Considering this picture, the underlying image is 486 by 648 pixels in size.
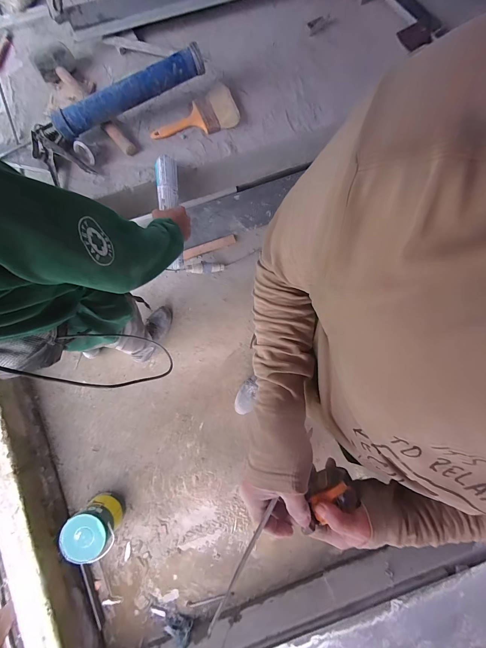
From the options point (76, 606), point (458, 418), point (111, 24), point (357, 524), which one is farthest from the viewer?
point (76, 606)

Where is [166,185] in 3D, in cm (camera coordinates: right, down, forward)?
(-18.3, -33.0, 66.9)

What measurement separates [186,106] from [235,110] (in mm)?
132

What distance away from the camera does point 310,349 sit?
365 millimetres

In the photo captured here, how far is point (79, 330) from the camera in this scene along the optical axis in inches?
22.46

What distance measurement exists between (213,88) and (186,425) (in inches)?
50.83

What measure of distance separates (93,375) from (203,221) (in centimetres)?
91.4

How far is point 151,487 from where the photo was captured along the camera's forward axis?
1334 millimetres

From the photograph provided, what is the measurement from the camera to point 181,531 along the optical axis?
1316mm

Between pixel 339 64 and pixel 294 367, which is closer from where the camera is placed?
pixel 294 367

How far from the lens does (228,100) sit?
682mm

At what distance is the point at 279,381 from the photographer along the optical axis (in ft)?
1.10

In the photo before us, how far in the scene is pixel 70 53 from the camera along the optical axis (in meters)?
0.69

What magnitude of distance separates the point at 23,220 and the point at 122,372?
1243 millimetres

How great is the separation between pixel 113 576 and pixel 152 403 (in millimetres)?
796

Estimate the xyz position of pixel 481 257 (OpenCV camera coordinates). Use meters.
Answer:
(0.111, -0.031, 0.131)

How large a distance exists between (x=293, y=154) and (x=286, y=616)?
5.598ft

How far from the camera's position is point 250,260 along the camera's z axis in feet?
4.81

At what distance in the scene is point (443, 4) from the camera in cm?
83.3

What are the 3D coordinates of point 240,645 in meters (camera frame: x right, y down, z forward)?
(-0.009, 1.233, 1.079)

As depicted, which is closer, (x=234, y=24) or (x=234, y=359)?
(x=234, y=24)

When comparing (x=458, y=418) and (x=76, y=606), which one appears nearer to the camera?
(x=458, y=418)

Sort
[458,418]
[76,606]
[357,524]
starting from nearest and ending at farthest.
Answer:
[458,418] → [357,524] → [76,606]
